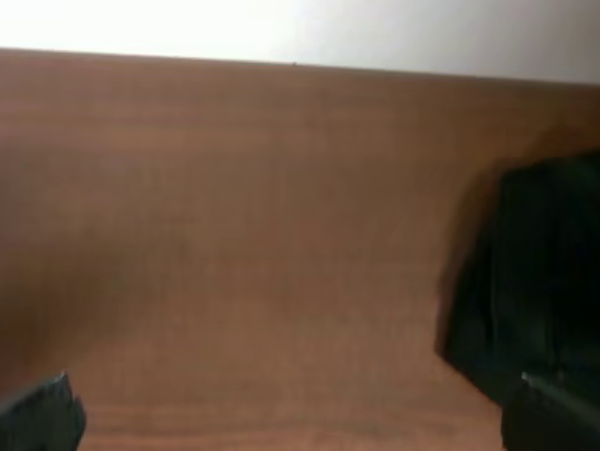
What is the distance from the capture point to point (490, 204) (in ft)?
1.542

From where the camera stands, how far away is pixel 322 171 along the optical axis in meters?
0.462

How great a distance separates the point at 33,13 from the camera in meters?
0.474

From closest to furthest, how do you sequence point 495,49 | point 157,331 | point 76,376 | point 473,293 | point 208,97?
point 76,376 → point 157,331 → point 473,293 → point 208,97 → point 495,49

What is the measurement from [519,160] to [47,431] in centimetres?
53.4

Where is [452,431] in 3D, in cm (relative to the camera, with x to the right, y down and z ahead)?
(10.9, 14.8, 33.1)

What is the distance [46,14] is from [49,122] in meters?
0.125

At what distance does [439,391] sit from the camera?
1.136 ft

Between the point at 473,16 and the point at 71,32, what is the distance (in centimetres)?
44.8

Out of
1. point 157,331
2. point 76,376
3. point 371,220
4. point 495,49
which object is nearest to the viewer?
point 76,376

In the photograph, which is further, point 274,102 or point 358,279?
point 274,102

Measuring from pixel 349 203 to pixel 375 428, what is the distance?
0.203 metres

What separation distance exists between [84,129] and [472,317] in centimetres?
39.2

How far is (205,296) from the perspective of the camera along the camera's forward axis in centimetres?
36.2

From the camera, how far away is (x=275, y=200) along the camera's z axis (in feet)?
1.414

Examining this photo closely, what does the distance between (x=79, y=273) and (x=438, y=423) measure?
293 millimetres

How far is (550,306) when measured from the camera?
34.0 centimetres

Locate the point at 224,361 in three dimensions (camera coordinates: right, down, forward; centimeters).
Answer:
(-5.5, 9.9, 33.4)

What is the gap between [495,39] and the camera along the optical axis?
55.9 centimetres

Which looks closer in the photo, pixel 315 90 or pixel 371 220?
pixel 371 220

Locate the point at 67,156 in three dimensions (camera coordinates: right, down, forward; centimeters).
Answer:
(-21.6, -6.4, 42.4)

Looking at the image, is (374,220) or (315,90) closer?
(374,220)

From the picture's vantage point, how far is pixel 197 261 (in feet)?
1.245
